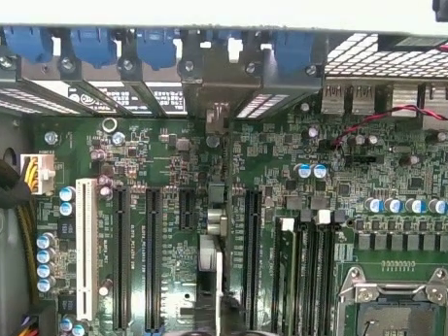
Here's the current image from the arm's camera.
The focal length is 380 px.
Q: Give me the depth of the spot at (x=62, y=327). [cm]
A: 22.7 cm
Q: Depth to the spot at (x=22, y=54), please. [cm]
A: 11.7 cm
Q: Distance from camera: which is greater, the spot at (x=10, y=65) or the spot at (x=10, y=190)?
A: the spot at (x=10, y=190)
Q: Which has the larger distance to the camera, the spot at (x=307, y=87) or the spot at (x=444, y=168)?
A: the spot at (x=444, y=168)
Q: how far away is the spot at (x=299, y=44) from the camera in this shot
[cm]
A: 11.8 cm
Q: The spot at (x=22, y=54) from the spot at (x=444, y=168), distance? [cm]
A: 24.4 cm
